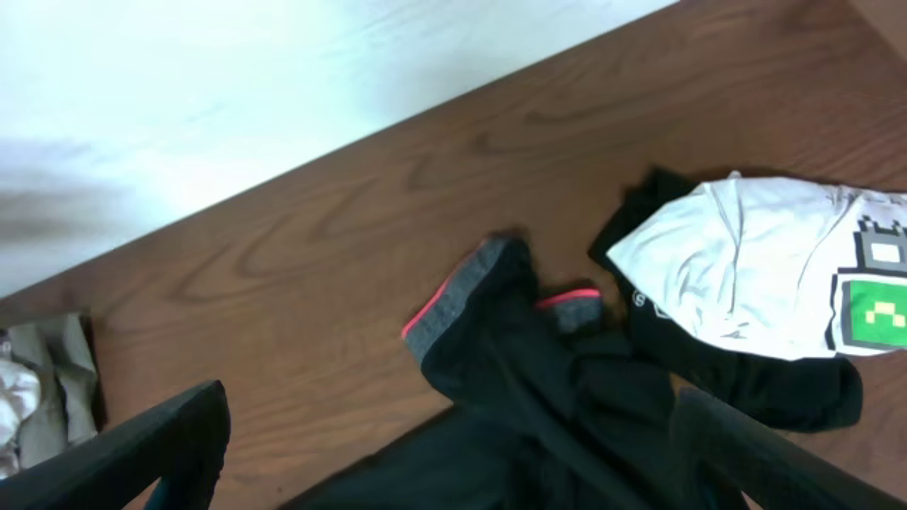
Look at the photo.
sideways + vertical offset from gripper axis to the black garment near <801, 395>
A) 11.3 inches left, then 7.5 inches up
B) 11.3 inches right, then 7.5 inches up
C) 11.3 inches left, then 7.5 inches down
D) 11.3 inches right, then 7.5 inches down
D
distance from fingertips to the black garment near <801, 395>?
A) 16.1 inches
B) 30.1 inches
A
